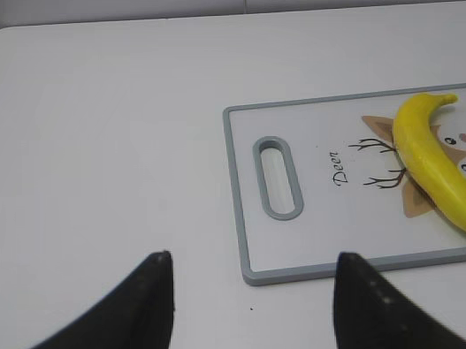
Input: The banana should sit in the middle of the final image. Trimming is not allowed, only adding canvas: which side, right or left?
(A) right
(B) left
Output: A
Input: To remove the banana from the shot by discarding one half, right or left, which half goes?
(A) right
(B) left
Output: A
